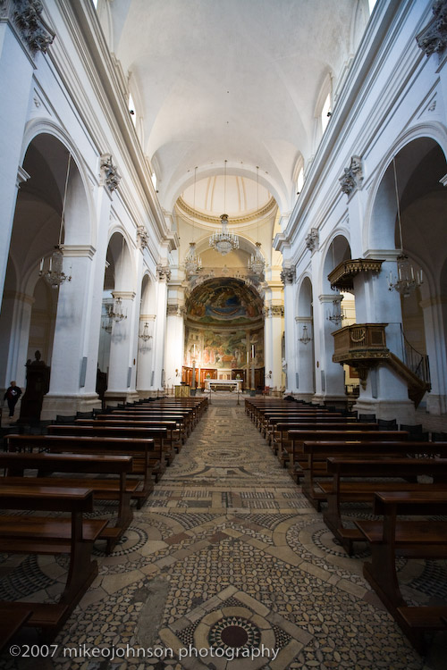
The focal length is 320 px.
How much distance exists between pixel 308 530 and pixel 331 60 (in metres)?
12.5

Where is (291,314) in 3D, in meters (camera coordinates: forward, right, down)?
(15.18, 3.23, -0.99)

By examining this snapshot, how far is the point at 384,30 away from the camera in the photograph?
6.52 m

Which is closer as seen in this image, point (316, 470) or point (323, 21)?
point (316, 470)

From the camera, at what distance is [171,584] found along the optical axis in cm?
209

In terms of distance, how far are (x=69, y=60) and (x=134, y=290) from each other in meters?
6.51

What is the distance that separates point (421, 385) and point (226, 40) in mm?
12101

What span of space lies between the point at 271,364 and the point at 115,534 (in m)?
20.1

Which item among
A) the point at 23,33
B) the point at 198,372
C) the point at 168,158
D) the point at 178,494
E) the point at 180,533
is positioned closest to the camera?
the point at 180,533

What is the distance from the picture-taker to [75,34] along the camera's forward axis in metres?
6.27

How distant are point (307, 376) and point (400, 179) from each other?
8.54m

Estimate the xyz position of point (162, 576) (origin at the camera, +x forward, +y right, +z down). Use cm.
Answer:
(217, -41, 164)

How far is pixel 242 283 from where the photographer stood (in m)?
27.9

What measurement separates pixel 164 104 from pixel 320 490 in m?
13.9

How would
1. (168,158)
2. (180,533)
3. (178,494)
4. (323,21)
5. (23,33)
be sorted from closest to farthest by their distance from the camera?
(180,533)
(178,494)
(23,33)
(323,21)
(168,158)

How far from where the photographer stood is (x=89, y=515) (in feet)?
10.2

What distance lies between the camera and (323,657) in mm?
1574

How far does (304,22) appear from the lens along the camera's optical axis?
9.64 m

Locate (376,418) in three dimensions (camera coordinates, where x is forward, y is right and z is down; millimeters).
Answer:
(6910, 3297, 1797)

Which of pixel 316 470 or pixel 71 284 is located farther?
pixel 71 284

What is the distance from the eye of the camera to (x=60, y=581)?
6.88ft

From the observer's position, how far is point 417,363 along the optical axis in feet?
47.0

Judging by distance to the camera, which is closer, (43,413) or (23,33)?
(23,33)
